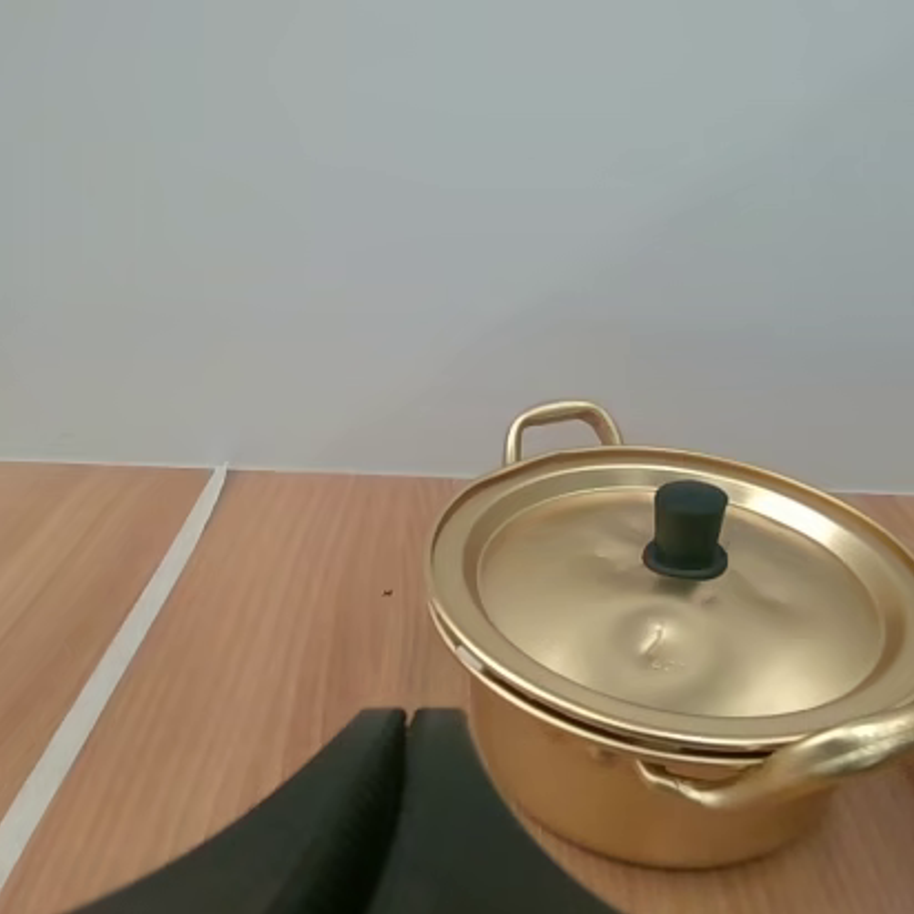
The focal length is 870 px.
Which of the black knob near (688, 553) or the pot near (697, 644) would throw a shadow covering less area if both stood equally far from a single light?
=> the black knob
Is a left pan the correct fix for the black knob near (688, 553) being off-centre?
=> no
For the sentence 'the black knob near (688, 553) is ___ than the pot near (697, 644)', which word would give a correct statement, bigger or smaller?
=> smaller
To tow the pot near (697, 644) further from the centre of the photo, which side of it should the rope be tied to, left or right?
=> right
